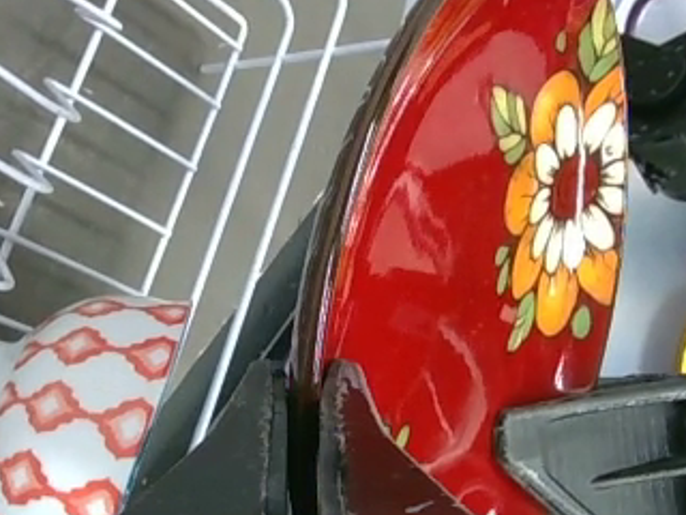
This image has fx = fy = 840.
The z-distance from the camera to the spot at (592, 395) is 9.4 in.
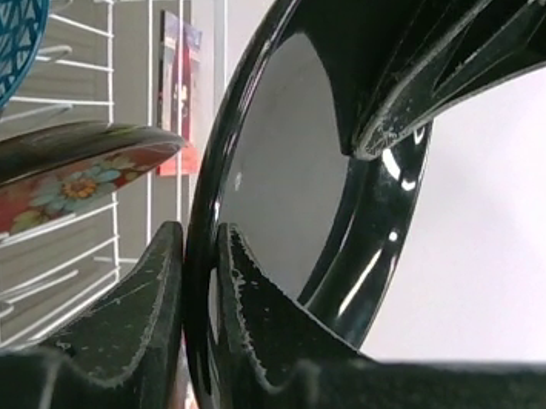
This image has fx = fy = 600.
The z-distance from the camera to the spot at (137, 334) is 3.2 in.
